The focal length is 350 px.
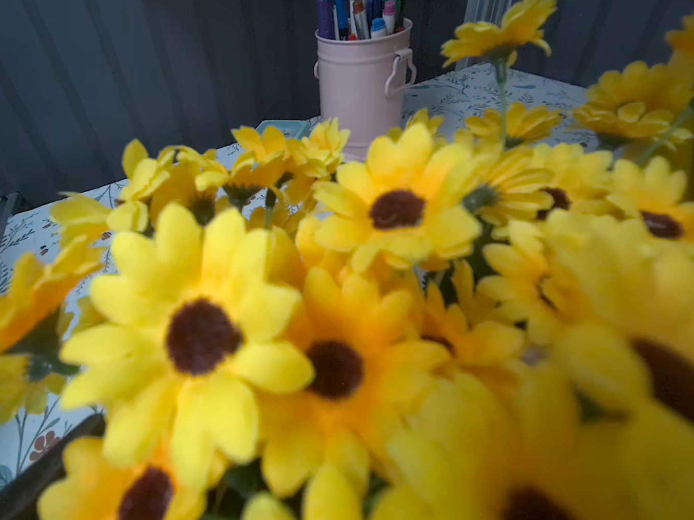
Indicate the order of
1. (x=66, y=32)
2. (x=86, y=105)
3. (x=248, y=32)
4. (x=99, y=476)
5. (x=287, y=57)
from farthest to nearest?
1. (x=287, y=57)
2. (x=248, y=32)
3. (x=86, y=105)
4. (x=66, y=32)
5. (x=99, y=476)

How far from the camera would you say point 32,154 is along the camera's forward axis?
336 mm

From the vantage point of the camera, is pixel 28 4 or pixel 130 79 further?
pixel 130 79

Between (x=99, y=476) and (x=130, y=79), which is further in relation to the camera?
(x=130, y=79)

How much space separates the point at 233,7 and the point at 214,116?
12.1cm

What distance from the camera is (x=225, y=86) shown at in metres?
0.416

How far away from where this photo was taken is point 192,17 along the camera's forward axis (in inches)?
13.89

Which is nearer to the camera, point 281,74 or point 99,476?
point 99,476

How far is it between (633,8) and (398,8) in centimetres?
35.3

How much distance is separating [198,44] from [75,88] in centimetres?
14.6

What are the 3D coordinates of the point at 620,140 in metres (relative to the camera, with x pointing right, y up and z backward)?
(0.116, 0.050, -0.173)

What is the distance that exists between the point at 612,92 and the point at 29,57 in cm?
47.3

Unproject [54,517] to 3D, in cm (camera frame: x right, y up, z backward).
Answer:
(-4.3, -3.6, -4.6)

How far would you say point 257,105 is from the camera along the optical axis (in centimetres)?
45.2

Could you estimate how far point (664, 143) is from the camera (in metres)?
0.164

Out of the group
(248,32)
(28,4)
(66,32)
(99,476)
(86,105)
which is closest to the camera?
(99,476)

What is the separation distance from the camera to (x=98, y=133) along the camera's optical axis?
364 millimetres

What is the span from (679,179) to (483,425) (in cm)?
12.7

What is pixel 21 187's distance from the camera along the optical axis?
13.63 inches

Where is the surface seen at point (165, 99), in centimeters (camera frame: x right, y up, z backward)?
(-22.4, 18.5, -38.3)

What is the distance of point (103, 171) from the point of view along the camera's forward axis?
389mm

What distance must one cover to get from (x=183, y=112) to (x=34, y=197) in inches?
8.18

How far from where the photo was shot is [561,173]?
0.132m
